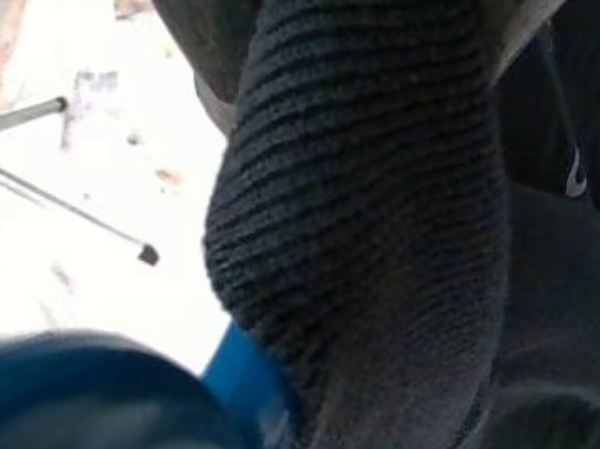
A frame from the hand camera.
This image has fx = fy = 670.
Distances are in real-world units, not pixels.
### What distance is there between the point at (84, 177) and the point at (118, 248)?
180 mm

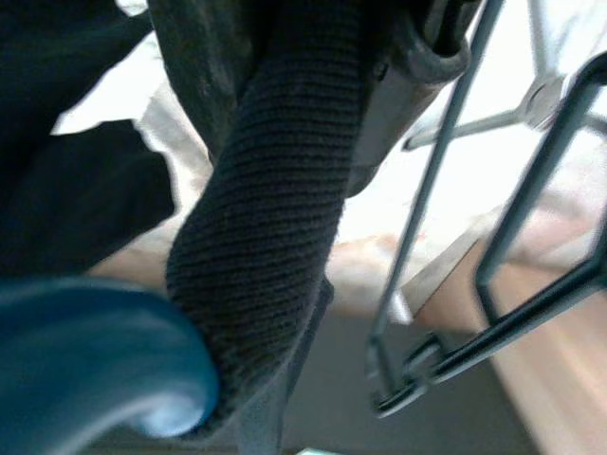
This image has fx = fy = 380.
### What distance is there between the point at (142, 373) and the point at (223, 358)?
15 mm

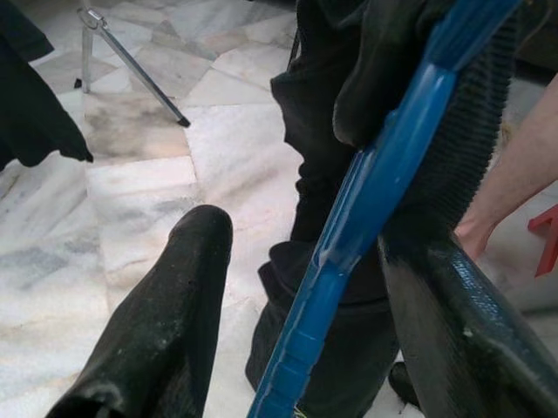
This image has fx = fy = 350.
### What distance is there between the point at (230, 108) and the point at (539, 244)?
948 mm

